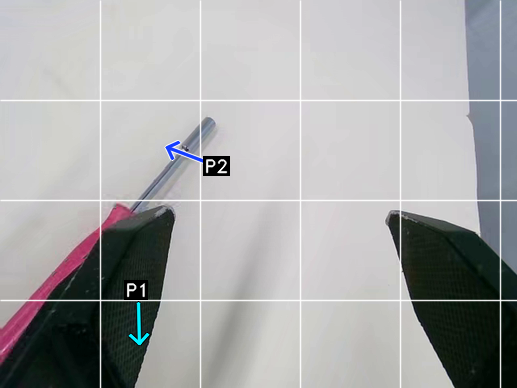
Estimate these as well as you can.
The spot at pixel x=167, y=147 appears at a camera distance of 19.2 cm.
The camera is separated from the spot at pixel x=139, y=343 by 7.0 cm.
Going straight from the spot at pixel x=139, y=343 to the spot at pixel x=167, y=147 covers 14.0 cm.
